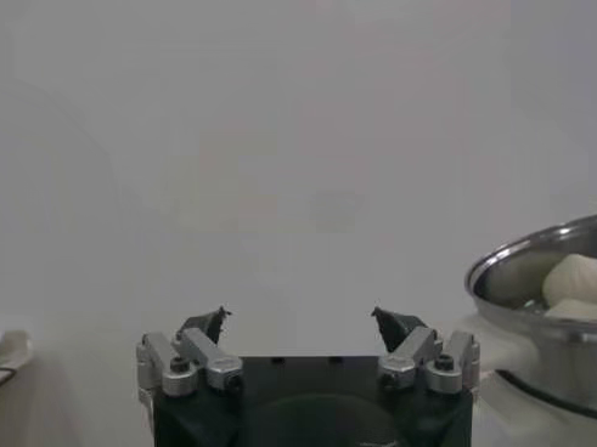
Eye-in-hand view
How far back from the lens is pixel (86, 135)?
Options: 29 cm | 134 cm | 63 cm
63 cm
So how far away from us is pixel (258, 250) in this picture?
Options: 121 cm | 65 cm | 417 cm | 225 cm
65 cm
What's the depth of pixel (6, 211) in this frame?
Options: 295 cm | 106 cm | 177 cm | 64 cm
64 cm
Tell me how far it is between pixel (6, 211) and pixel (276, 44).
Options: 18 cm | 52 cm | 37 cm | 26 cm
52 cm
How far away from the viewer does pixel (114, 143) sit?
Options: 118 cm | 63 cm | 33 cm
63 cm
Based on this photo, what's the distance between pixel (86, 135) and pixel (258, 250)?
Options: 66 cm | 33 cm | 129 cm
33 cm
